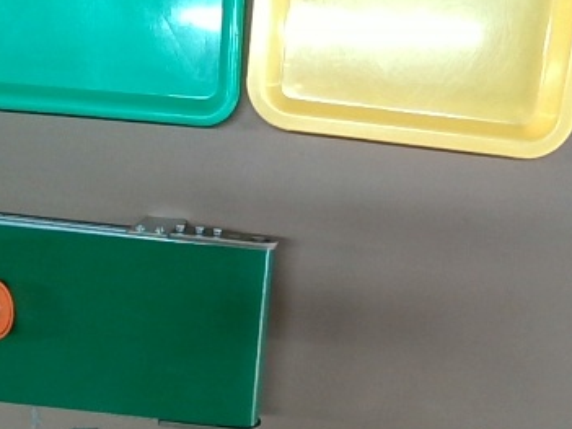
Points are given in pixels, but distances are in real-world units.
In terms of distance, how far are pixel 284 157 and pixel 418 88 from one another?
12.6 cm

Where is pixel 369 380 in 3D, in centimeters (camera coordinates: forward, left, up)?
(57.0, -7.6, -15.2)

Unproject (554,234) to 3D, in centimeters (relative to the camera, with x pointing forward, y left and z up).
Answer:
(53.1, -23.4, -1.7)

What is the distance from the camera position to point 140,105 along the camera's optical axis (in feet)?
1.729

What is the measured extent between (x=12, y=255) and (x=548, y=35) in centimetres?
46.2

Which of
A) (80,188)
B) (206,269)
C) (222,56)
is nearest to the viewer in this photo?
(206,269)

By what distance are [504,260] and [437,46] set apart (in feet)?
0.631

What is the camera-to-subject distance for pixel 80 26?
21.20 inches

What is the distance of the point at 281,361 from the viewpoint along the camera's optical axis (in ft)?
1.882

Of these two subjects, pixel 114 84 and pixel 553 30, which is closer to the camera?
pixel 553 30

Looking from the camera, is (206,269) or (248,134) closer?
(206,269)

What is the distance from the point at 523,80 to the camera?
512 millimetres

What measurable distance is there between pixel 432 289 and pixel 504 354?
0.091 m

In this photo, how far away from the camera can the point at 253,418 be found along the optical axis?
516mm

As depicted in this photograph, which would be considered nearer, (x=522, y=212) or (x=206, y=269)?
(x=206, y=269)

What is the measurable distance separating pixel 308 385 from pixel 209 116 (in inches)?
10.09

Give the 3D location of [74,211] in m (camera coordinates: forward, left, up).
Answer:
(0.566, 0.184, 0.003)

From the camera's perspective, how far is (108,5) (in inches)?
21.00

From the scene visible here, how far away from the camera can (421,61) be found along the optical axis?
517 millimetres

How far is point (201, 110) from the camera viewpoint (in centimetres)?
52.3

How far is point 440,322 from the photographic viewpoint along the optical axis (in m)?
0.554

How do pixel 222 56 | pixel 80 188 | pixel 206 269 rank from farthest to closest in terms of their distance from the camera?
pixel 80 188
pixel 222 56
pixel 206 269

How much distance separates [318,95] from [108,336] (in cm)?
25.9
